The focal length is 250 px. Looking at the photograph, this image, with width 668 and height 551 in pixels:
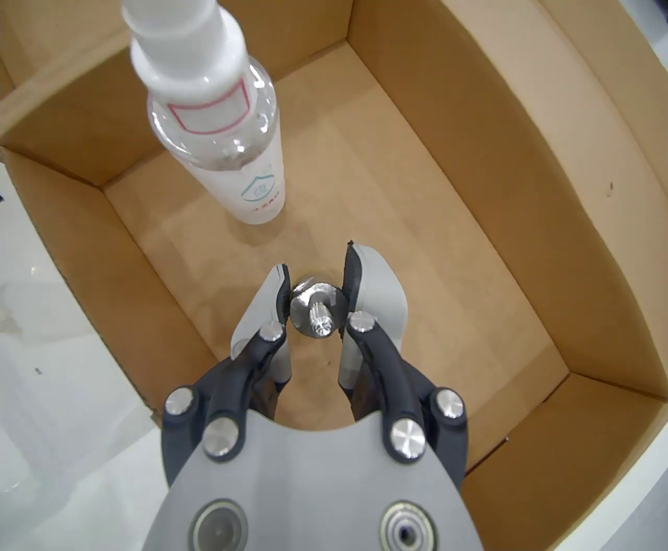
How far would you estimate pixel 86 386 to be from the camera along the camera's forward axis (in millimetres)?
152

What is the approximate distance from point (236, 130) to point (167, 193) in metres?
0.12

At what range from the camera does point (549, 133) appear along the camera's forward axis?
0.380 feet

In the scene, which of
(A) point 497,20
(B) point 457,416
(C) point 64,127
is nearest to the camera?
(B) point 457,416

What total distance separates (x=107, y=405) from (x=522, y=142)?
29.0 cm

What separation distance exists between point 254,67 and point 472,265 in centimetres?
17.5

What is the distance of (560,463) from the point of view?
135 millimetres

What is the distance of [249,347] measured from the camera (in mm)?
81

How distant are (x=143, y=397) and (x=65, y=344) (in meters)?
0.11

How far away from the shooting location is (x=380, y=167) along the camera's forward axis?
17.3cm

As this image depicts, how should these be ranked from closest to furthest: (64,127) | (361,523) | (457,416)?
1. (361,523)
2. (457,416)
3. (64,127)

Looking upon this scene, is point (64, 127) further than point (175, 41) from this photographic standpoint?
Yes

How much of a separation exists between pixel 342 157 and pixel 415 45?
75 millimetres

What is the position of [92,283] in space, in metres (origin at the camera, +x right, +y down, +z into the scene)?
(-0.102, 0.009, 0.105)

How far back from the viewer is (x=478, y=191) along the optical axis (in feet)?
0.53

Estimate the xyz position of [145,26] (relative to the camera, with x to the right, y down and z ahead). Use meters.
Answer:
(-0.034, -0.045, 0.043)

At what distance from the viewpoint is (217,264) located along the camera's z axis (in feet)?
0.53

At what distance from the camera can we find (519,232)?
15.4 cm

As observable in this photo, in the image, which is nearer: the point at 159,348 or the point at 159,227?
the point at 159,348

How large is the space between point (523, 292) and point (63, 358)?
32.2cm

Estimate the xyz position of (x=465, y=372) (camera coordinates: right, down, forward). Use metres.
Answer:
(0.100, 0.077, 0.171)

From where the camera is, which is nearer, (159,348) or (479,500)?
(159,348)

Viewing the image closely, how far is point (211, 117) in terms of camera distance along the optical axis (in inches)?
2.50
